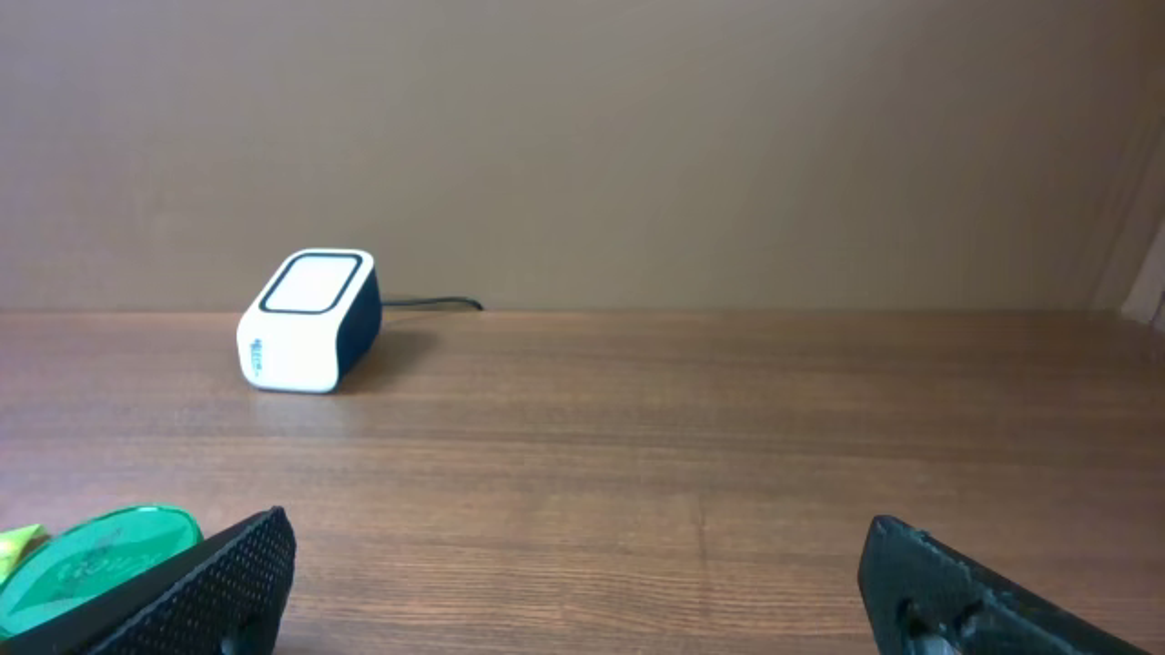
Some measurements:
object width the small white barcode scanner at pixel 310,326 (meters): 0.116
